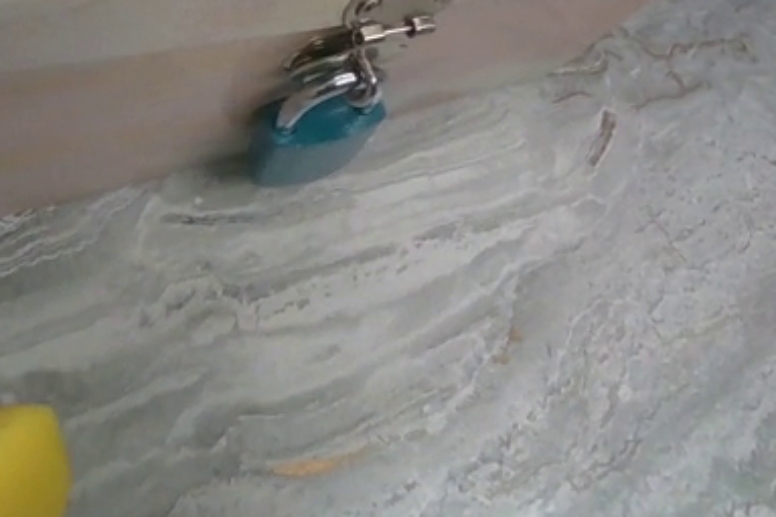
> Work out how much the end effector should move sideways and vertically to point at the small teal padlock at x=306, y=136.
left 2.8cm and up 0.8cm
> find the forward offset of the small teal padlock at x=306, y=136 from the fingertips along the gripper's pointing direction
7.2cm
